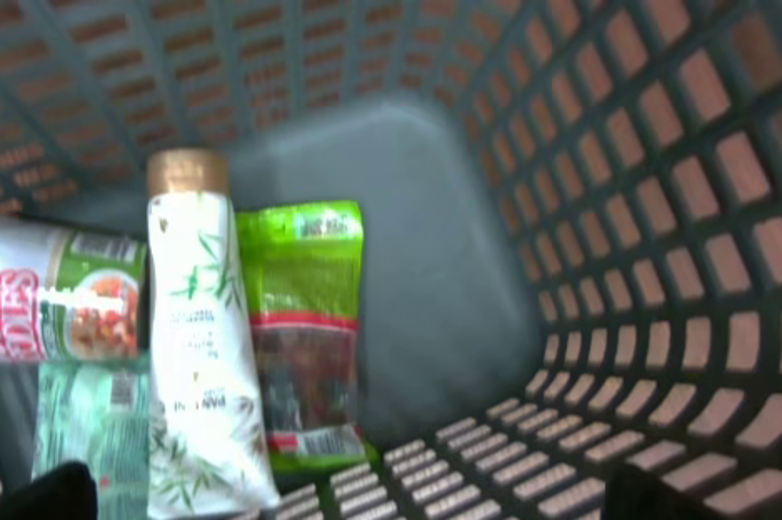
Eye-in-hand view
**I need the length of the green packet at (299,240). Use centimetres. A rough figure will do.**
Tip to tip, the green packet at (299,240) measures about 17 cm.

**In this picture, how far from the camera is the green packet at (299,240) (centimetres)? A rough figure will do.**
In camera coordinates, the green packet at (299,240) has a depth of 36 cm.

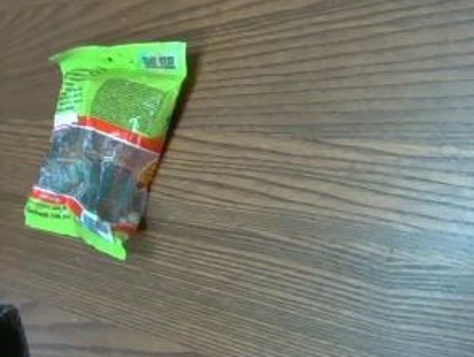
**In this picture, how far from the camera is the green packet (centimetres)? A rough figure will do.**
In camera coordinates, the green packet has a depth of 43 cm.

